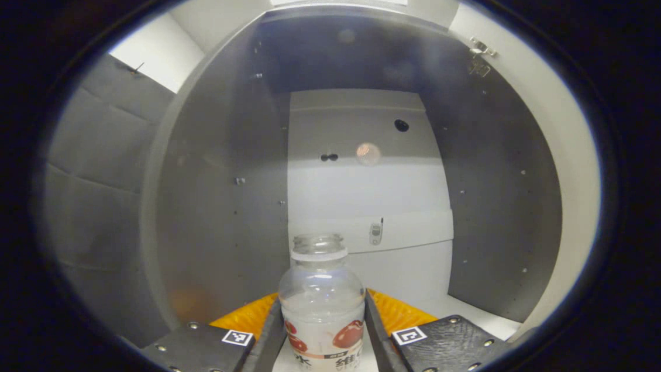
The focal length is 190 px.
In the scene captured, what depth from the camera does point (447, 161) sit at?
0.37 m

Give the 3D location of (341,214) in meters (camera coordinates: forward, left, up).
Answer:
(0.361, -0.023, -0.064)

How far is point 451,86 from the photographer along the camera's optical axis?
286 mm

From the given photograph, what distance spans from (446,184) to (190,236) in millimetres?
468

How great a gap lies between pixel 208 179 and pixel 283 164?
246 millimetres

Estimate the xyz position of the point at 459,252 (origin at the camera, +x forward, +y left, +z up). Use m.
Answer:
(0.312, -0.286, -0.159)

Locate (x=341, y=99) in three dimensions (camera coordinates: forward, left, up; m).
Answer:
(0.431, -0.031, 0.253)

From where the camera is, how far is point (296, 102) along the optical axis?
1.397 ft

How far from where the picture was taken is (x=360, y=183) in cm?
37.8

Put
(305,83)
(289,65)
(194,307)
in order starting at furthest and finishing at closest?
(305,83) → (289,65) → (194,307)

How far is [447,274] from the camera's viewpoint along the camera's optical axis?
33.1cm

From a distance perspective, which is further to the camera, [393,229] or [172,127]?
[393,229]

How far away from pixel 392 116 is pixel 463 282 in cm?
46.9

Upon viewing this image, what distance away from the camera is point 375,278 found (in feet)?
1.08

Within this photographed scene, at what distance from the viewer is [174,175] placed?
3.01 inches

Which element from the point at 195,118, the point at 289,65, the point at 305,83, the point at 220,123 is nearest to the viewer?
the point at 195,118

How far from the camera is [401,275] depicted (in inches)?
13.08

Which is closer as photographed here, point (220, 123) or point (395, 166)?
point (220, 123)

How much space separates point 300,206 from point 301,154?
0.418 feet

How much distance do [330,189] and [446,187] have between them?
273mm

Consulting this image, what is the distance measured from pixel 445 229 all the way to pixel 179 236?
45.2cm

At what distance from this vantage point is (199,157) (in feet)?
0.33

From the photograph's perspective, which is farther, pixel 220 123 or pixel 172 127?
pixel 220 123
